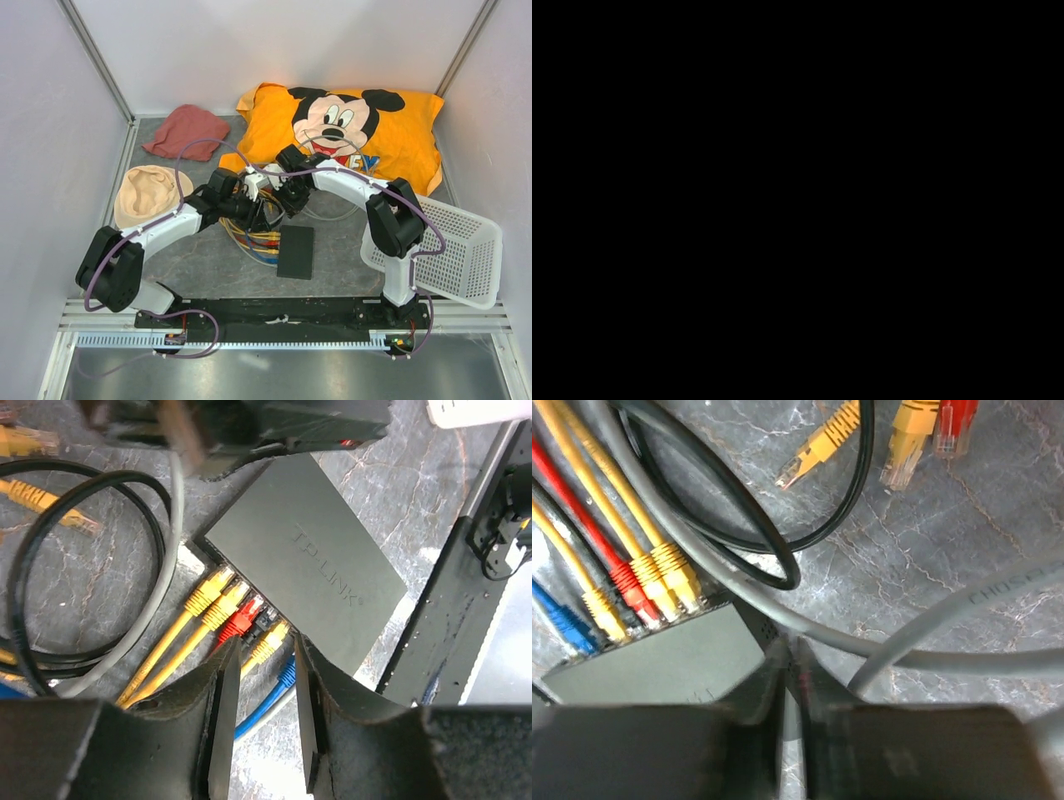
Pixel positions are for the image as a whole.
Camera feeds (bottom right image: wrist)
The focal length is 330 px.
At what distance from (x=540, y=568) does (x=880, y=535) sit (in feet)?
0.67

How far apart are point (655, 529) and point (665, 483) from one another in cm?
2.3

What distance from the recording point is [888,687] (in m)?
0.20

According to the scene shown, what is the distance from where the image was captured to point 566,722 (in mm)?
33

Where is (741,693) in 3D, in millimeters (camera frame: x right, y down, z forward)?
(-14, 24, 85)

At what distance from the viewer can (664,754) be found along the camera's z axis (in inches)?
1.21

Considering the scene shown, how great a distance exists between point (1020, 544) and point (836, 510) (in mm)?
85

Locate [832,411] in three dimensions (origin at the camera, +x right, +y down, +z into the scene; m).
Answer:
(0.014, -0.078, 0.135)

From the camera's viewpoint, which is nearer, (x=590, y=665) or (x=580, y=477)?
(x=580, y=477)

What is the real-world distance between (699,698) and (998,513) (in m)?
0.19

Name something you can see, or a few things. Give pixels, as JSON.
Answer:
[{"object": "grey cable", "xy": [932, 657]}]

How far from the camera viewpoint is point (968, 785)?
2.9 centimetres

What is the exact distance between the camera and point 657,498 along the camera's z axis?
0.15 m

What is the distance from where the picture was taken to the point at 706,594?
0.19 meters

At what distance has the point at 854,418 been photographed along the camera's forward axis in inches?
4.95

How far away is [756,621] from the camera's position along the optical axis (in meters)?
0.17

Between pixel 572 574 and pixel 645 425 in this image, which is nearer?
pixel 645 425

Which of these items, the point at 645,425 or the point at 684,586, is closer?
the point at 645,425
